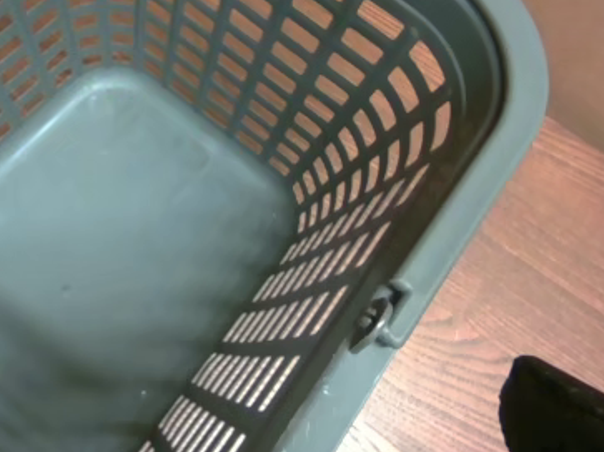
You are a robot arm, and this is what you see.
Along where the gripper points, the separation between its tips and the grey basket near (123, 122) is 37 centimeters.
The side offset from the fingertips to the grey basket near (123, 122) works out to 10 centimeters left.
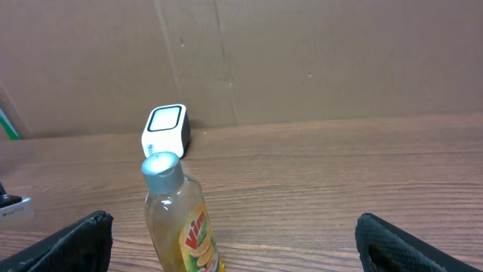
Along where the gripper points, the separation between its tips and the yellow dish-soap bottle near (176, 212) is 9 centimeters.
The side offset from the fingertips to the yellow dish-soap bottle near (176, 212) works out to 5 centimeters left.
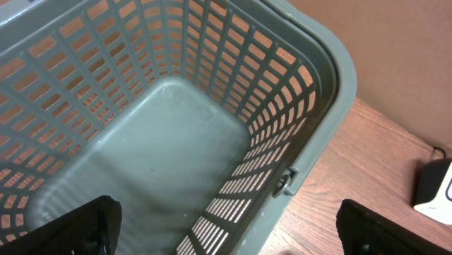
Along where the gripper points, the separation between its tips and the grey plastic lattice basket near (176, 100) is 37 centimeters.
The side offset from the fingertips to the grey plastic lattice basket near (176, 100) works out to 10 centimeters left.
